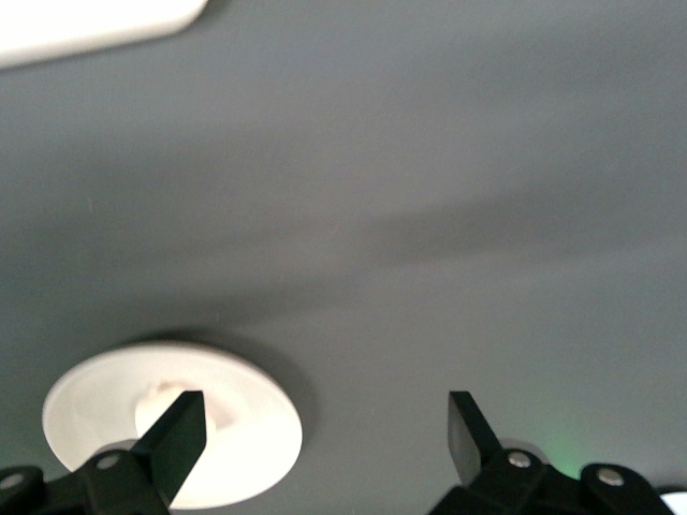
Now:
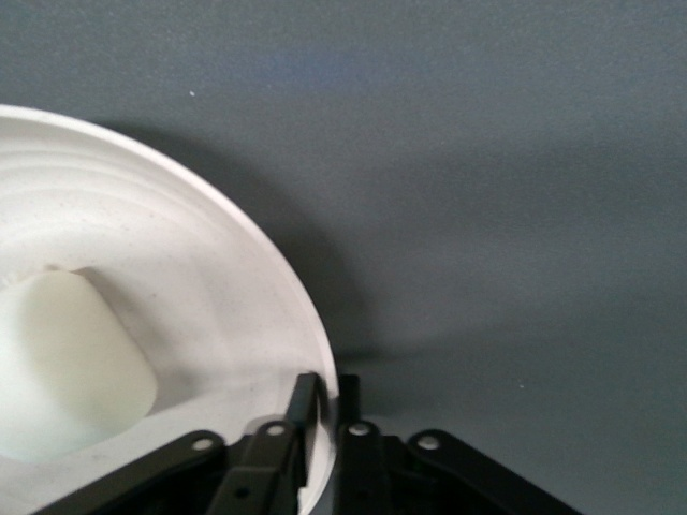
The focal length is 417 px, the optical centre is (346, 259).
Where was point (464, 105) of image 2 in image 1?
[333, 318]
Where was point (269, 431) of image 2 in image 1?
on the gripper
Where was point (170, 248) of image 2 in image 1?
[208, 373]
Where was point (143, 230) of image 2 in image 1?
[195, 368]
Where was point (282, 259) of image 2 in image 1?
[260, 379]
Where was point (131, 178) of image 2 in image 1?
[191, 353]
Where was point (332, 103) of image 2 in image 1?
[277, 320]
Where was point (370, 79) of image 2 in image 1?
[293, 312]
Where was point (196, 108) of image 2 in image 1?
[218, 324]
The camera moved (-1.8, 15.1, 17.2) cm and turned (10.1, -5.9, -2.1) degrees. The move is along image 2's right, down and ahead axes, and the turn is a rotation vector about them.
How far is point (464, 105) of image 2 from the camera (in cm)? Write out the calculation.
Match in image 1: (333, 318)
Lens distortion: small
Corrected for the turn = (333, 318) rotated by (-10.1, 5.9, 2.1) degrees = (373, 396)
Shift in y = 396 - 105 = 291 px
Pixels from centre = 396 - 259 = 137 px
Depth = (focal length * move down - pixels from centre * move ahead) / shift = (417 * 15.1 - 137 * 17.2) / 291 = (6296.7 - 2356.4) / 291 = 3940.3 / 291 = 13.5 cm
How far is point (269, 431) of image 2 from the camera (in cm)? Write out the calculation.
Match in image 1: it moves with the camera, so can't triangulate
Estimated depth ≈ 11.9 cm
